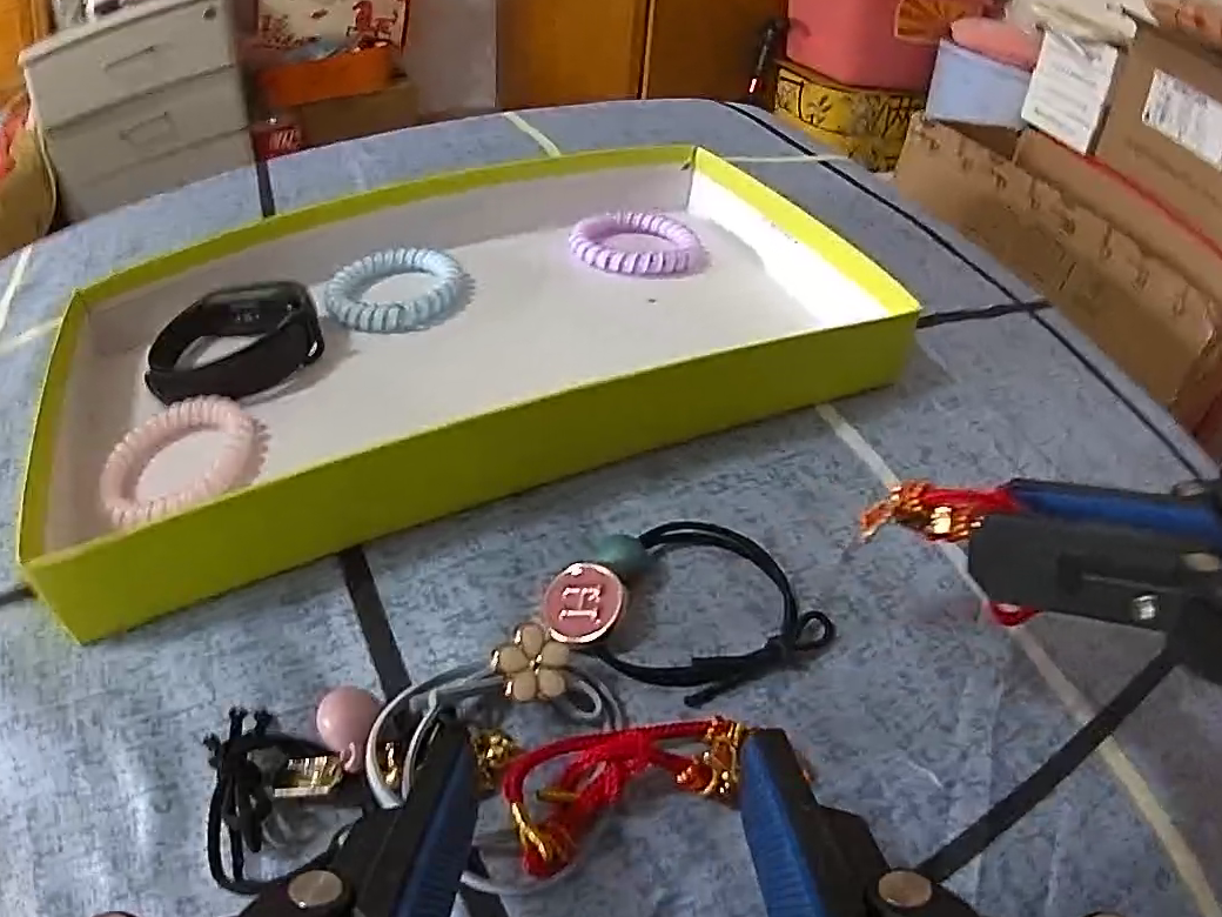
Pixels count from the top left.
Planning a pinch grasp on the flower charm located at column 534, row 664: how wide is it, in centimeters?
1.6 centimeters
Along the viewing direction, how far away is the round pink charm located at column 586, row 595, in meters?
0.168 meters
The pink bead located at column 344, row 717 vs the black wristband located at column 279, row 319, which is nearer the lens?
The pink bead
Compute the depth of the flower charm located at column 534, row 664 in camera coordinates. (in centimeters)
14.9 centimeters
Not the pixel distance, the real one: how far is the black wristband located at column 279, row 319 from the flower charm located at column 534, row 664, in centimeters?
17.1 centimeters
